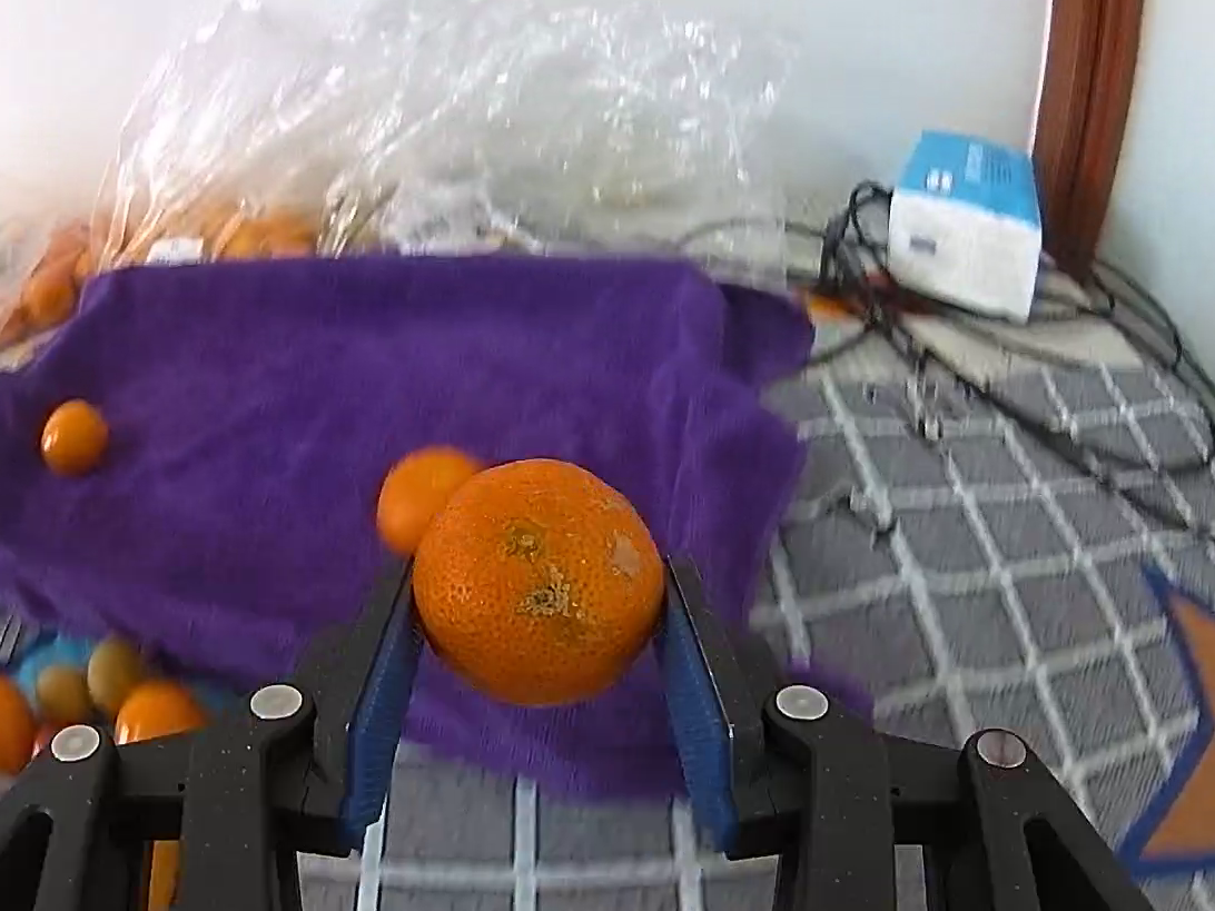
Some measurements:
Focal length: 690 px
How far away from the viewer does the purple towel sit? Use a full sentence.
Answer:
Judging by eye, the purple towel is 12.0 inches from the camera.
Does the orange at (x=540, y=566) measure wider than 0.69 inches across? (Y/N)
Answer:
Y
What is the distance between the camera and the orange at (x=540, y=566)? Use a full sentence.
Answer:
Judging by eye, the orange at (x=540, y=566) is 3.8 inches from the camera.
